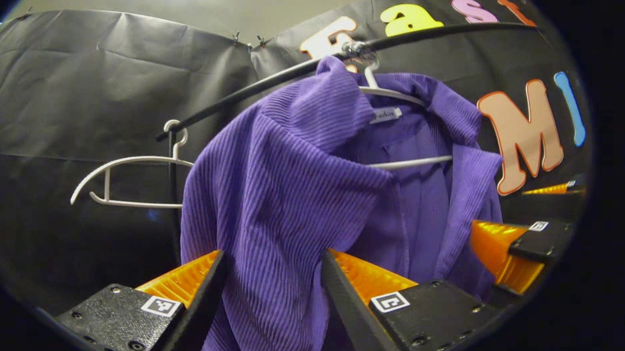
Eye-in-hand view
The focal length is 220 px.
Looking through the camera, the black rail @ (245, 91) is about twenty-seven centimetres away.
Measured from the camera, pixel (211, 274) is nine centimetres away.
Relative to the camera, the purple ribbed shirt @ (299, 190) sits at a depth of thirteen centimetres.
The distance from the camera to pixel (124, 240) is thirty-two centimetres.
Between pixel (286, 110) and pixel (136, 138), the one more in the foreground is pixel (286, 110).
